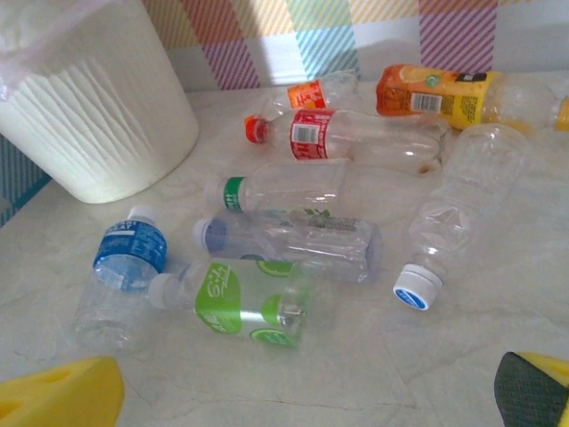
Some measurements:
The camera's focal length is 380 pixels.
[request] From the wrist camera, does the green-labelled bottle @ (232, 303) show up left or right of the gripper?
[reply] I'd say left.
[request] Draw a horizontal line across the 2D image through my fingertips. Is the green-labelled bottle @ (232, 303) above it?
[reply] Yes.
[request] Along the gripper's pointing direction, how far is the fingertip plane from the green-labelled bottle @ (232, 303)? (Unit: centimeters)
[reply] Close to 16.2 cm.
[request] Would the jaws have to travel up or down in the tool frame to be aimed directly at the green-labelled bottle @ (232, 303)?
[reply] Move the gripper down.
